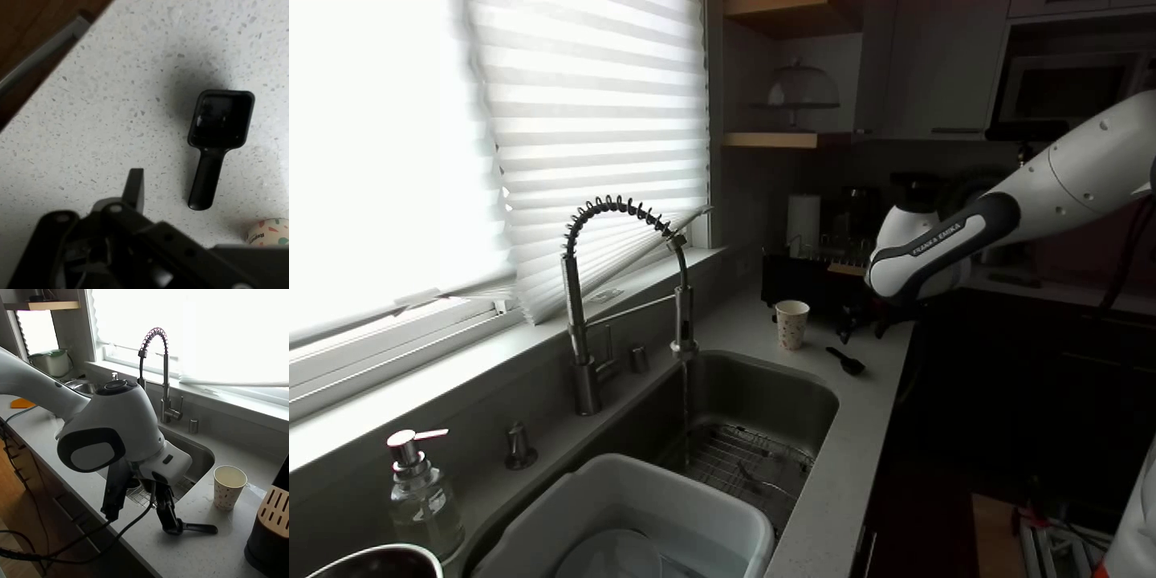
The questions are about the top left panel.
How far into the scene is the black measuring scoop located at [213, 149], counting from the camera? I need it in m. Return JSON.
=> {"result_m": 0.229}
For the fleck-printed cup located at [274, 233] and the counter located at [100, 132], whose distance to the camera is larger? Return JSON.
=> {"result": "fleck-printed cup"}
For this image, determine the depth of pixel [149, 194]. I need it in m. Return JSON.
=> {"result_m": 0.291}
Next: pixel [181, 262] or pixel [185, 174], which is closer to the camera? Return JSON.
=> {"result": "pixel [181, 262]"}
